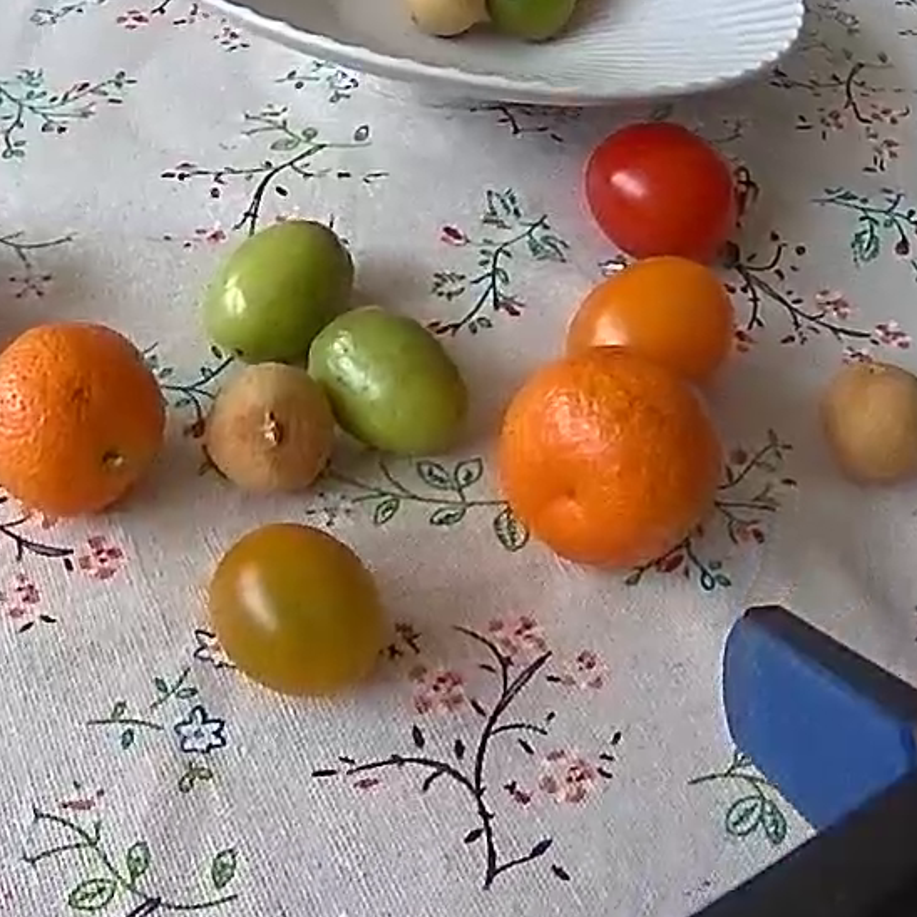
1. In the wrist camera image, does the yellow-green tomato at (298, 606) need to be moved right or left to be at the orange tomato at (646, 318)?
right
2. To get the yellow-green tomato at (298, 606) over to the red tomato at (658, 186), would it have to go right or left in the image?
right
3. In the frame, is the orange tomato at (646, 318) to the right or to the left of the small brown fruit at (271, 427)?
right
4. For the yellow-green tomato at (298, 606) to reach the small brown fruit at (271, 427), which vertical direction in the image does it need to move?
up
